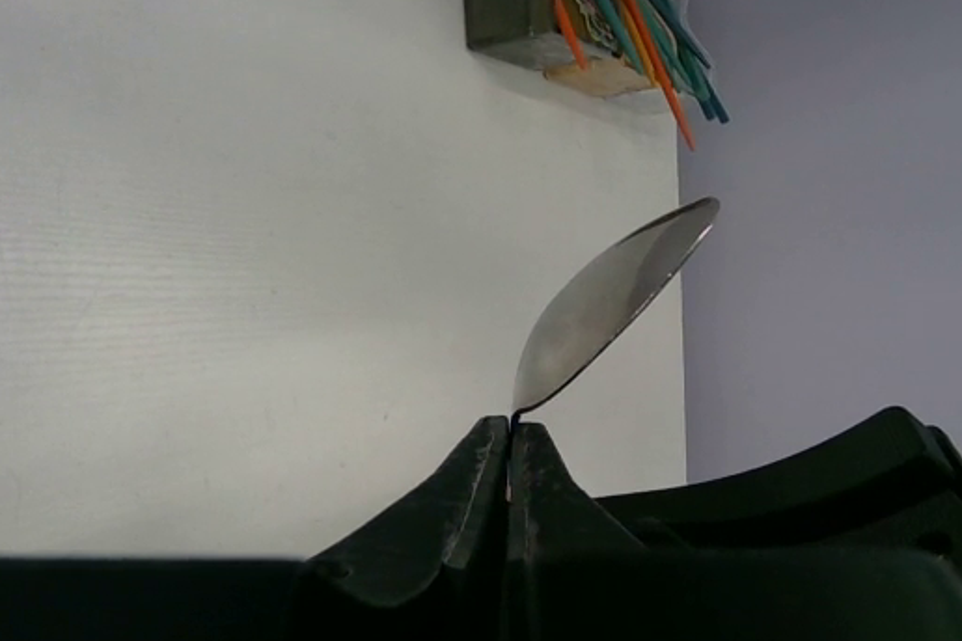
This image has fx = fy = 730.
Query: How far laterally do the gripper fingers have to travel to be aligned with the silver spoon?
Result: 1.6 cm right
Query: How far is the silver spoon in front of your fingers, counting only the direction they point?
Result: Approx. 1.0 cm
